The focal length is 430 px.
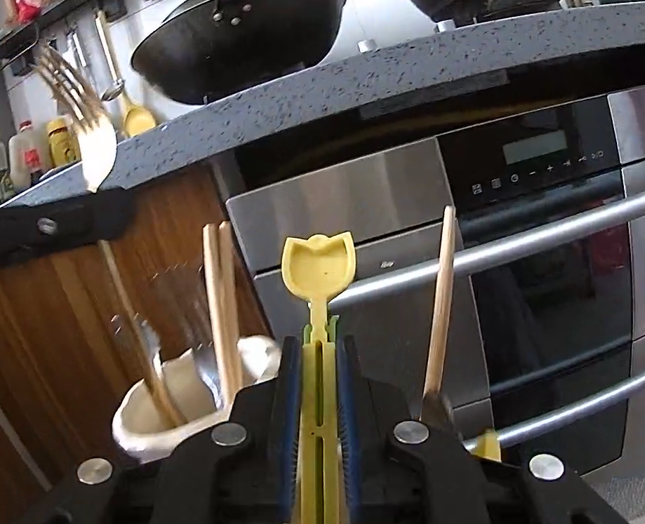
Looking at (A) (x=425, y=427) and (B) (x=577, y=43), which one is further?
(B) (x=577, y=43)

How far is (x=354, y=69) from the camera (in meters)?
0.323

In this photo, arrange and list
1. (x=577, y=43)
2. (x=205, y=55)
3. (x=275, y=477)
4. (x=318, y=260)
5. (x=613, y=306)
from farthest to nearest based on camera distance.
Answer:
(x=205, y=55), (x=613, y=306), (x=577, y=43), (x=318, y=260), (x=275, y=477)

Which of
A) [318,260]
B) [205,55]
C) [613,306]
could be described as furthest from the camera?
[205,55]

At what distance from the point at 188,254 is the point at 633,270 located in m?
0.474

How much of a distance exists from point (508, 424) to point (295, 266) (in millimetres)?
425

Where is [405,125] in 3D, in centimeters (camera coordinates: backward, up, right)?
(-39.9, 13.1, 8.1)

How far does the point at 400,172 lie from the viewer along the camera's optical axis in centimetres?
37.4

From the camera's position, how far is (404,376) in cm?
43.3

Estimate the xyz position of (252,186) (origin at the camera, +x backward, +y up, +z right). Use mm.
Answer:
(-413, 74, -68)

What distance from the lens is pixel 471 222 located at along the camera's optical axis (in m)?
0.385

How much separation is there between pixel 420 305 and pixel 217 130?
246mm

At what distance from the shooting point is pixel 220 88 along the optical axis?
57.6cm

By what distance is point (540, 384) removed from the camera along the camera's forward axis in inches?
17.01

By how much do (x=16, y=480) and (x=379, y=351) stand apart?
59.5 cm

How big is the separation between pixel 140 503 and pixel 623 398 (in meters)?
0.502

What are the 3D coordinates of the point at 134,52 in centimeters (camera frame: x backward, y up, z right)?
(-52.8, 30.0, -27.1)

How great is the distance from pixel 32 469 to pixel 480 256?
70.7 centimetres

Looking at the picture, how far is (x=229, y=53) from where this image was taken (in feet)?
1.684

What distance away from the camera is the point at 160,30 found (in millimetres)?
483

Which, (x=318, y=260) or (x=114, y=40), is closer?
(x=318, y=260)

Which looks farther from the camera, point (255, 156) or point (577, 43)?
point (255, 156)

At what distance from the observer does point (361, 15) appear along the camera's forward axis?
0.836 m
